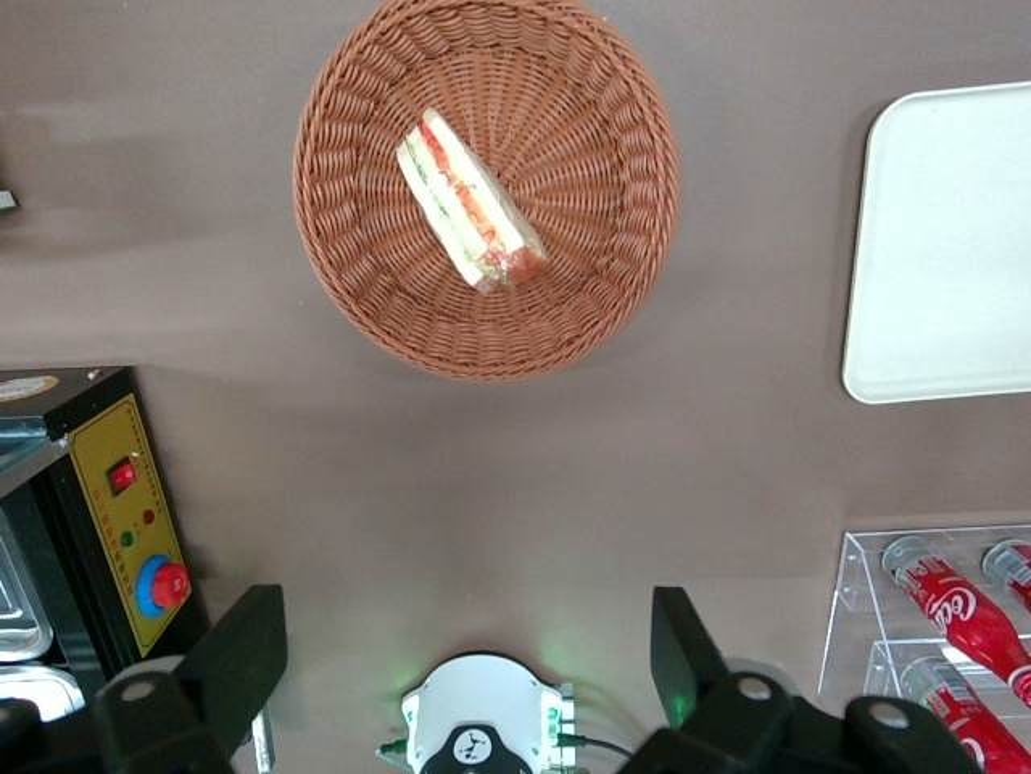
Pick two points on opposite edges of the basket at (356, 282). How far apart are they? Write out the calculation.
Physical span ≈ 29.0 cm
Edges: (293, 190), (677, 190)
Apparent span = 677 - 293 = 384 px
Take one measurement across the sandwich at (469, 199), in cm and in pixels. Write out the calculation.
Physical span ≈ 5.5 cm
Edges: (432, 228), (495, 180)
Apparent span = √((495 - 432)² + (228 - 180)²) = 79 px
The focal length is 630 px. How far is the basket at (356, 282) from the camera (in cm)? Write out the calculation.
Distance from the camera = focal length · physical span / apparent span = 630 · 29.0 / 384 = 47.6 cm
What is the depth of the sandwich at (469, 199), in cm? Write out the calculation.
Distance from the camera = focal length · physical span / apparent span = 630 · 5.5 / 79 = 43.9 cm
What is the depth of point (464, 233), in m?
0.431
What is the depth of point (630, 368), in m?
0.583
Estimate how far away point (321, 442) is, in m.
0.615
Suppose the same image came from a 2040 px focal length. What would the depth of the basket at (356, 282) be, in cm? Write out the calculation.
Distance from the camera = focal length · physical span / apparent span = 2040 · 29.0 / 384 = 154.1 cm
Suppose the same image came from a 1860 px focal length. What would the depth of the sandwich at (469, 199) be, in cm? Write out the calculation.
Distance from the camera = focal length · physical span / apparent span = 1860 · 5.5 / 79 = 129.5 cm
